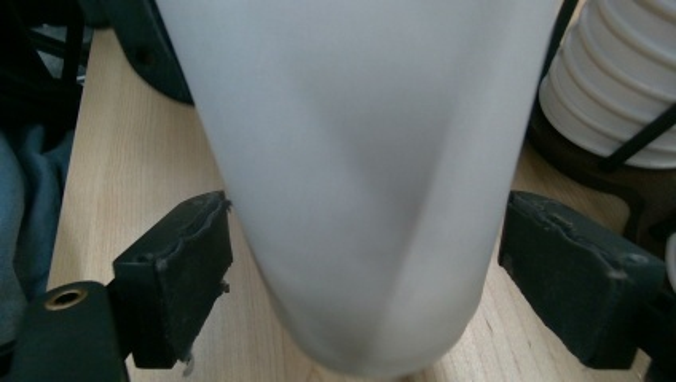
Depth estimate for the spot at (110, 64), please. Depth: 25.5 centimeters.
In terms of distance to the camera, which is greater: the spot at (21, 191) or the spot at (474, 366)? The more distant is the spot at (21, 191).
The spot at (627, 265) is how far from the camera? Maybe 6.2 centimeters.
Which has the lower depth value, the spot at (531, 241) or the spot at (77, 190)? The spot at (531, 241), I think.
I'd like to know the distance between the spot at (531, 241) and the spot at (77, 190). The distance is about 23.5 centimeters.
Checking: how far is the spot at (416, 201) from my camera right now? Roughly 6.5 centimeters.
